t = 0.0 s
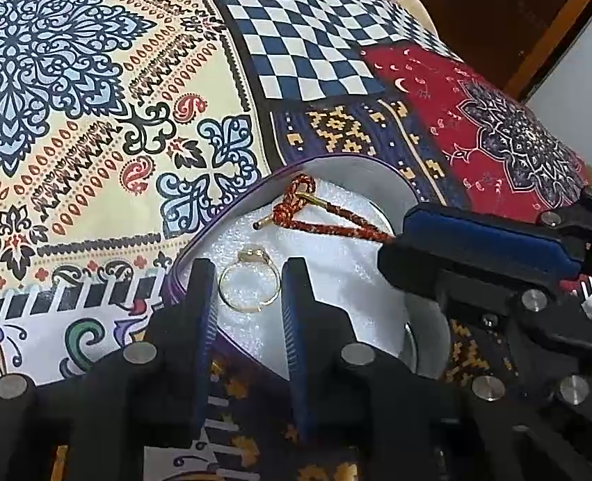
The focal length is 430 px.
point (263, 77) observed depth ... 204 millimetres
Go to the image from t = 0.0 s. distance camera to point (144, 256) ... 157 millimetres
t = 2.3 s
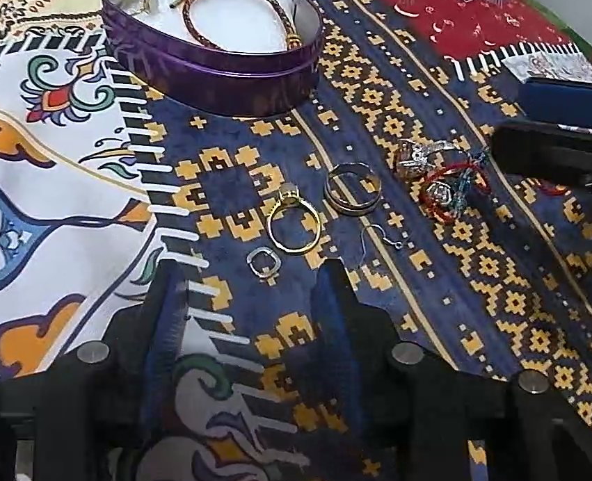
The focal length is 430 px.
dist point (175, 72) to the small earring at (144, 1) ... 45 millimetres
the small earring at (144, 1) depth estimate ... 161 millimetres
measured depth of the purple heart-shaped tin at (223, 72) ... 149 millimetres
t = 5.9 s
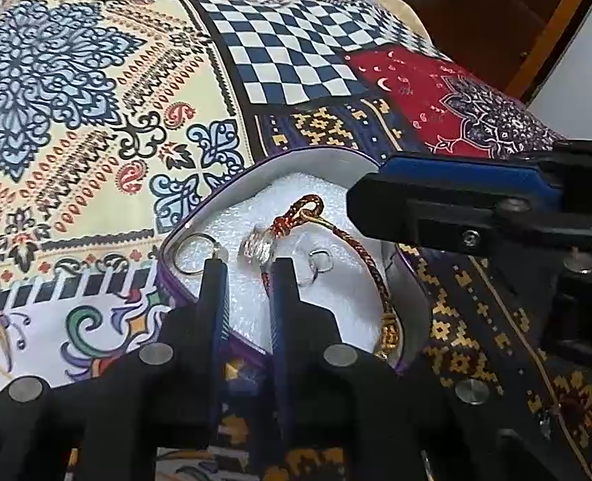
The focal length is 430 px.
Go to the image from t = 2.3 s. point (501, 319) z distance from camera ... 141 millimetres
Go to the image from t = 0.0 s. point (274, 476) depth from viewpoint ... 136 millimetres
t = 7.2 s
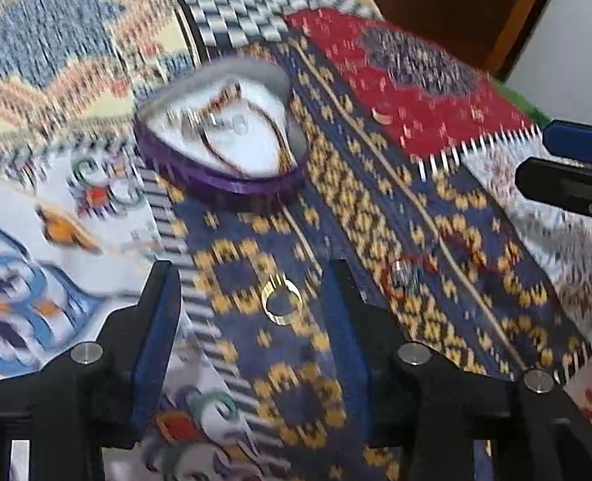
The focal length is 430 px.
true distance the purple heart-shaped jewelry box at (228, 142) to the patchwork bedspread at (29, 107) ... 134 millimetres
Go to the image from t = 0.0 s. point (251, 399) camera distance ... 148 millimetres
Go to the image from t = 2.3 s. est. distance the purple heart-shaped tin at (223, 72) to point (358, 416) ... 127 millimetres
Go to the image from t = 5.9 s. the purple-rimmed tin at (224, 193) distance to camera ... 160 millimetres
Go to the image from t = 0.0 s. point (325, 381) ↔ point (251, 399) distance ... 76 millimetres
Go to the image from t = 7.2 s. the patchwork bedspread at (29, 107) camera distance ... 225 millimetres
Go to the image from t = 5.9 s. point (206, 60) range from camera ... 215 millimetres
